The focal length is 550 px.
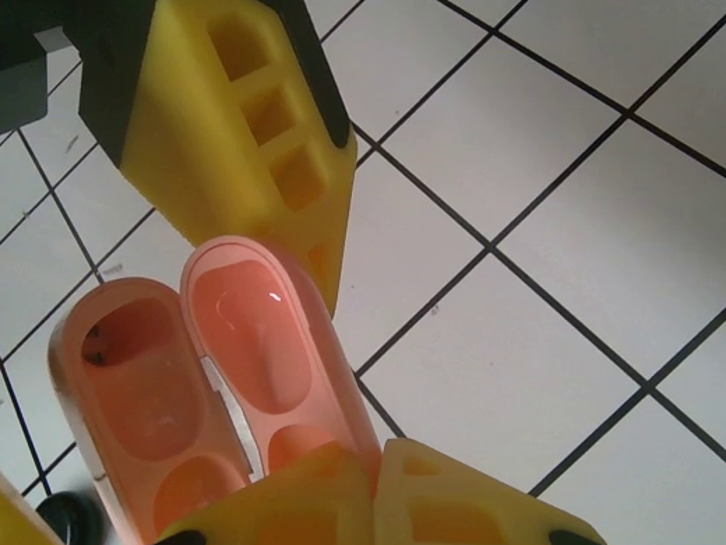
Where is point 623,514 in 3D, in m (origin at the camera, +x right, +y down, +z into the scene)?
(0.110, 0.102, 0.231)

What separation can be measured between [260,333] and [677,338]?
222mm

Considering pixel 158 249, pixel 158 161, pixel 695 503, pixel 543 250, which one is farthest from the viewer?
pixel 158 249

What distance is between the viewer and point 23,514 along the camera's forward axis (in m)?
0.07

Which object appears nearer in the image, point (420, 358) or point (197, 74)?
point (197, 74)

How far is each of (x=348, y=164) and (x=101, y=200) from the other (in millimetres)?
374

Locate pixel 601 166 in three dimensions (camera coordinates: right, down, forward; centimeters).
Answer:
(12.3, -5.4, 28.3)

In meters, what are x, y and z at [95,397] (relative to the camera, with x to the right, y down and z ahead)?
(-0.042, 0.020, 0.087)

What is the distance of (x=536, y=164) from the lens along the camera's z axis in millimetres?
297

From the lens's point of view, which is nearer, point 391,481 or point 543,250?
point 391,481

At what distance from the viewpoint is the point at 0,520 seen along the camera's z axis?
0.07 meters

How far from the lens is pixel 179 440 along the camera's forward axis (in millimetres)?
95

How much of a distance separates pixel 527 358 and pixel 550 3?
0.21 meters

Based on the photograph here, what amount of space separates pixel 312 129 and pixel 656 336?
0.704 ft

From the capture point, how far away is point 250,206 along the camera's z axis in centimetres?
9.1

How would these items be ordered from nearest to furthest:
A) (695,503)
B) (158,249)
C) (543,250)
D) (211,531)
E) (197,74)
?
(211,531) → (197,74) → (695,503) → (543,250) → (158,249)

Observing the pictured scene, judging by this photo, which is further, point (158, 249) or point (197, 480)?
point (158, 249)

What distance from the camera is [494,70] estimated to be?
12.84 inches

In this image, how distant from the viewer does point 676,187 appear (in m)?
0.27

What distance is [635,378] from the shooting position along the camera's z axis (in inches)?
9.69

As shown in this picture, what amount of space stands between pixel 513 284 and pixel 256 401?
0.21 m

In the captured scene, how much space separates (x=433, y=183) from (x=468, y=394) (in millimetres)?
120

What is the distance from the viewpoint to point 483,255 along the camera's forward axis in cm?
29.2
